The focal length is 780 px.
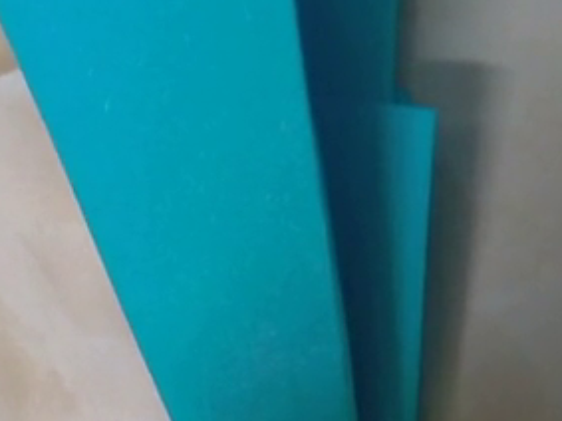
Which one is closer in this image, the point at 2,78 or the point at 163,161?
the point at 163,161

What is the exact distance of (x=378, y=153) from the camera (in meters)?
0.068

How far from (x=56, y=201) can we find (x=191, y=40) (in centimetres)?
3.4

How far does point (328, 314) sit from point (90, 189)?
31 millimetres

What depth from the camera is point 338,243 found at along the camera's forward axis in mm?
71

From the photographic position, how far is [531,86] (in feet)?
0.206

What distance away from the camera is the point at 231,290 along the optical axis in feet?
0.256

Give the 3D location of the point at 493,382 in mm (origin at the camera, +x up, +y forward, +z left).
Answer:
(-15, 67, -18)

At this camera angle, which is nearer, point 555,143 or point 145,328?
point 555,143

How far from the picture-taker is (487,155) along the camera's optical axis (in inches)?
2.56

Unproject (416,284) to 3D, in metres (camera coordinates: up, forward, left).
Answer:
(-0.007, 0.068, -0.012)

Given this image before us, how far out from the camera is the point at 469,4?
0.065 meters

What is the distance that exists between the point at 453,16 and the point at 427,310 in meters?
0.024

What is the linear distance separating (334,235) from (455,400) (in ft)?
0.060

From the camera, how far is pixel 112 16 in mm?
78

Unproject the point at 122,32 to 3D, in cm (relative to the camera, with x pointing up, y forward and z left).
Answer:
(1.7, 7.8, 1.6)

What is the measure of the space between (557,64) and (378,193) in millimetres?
17

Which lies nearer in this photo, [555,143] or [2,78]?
[555,143]

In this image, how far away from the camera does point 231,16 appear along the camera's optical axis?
72 millimetres

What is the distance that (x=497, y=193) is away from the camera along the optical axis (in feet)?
0.214
